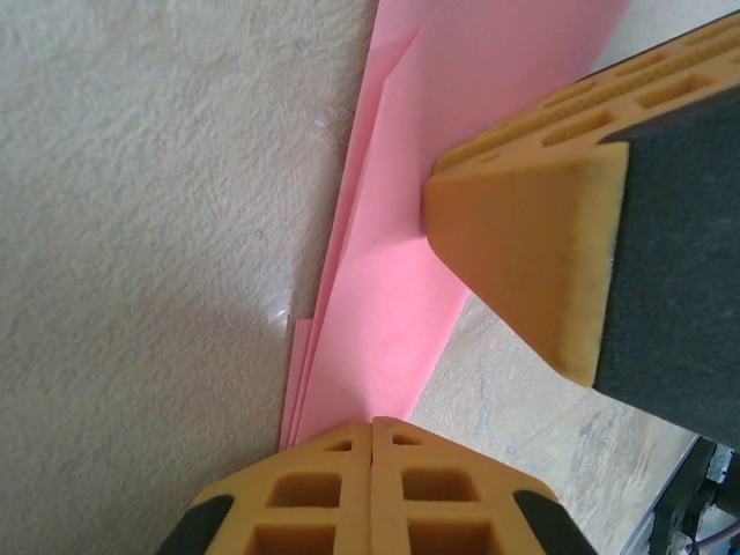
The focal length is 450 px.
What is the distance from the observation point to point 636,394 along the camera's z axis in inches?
2.45

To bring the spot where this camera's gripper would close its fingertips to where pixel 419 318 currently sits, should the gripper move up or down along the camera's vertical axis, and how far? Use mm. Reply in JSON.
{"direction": "up", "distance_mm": 25}

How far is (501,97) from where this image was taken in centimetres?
9.4

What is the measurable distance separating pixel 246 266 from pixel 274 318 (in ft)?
0.035

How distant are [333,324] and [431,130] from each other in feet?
0.131

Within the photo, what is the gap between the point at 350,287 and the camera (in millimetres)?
81

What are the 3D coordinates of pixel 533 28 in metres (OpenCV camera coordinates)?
(0.036, -0.052, 0.095)

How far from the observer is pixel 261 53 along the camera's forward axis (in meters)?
0.063

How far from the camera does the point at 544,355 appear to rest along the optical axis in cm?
6.8

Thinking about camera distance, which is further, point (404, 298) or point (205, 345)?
point (404, 298)

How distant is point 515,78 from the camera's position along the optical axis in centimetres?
9.5

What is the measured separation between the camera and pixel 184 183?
0.197 feet

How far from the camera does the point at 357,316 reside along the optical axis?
0.273 feet

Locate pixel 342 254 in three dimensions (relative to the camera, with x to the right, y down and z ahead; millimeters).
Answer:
(-4, -3, 78)

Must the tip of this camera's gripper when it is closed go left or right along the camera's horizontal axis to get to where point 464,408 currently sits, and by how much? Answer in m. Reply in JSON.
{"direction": "right", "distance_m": 0.025}

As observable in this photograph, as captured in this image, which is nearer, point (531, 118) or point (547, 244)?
point (547, 244)

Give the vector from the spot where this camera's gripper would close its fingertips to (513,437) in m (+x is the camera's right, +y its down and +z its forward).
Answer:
(0.046, 0.017, 0.047)

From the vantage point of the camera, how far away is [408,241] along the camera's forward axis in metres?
0.087

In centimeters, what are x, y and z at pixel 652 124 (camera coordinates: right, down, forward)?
(3.2, -1.7, 5.0)

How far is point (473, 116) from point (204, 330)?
0.212 feet

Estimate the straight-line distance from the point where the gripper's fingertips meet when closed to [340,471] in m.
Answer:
0.024

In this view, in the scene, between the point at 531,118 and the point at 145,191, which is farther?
the point at 531,118

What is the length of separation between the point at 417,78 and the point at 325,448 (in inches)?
2.63

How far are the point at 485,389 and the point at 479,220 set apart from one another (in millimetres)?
66

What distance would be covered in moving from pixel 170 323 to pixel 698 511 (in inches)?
15.84
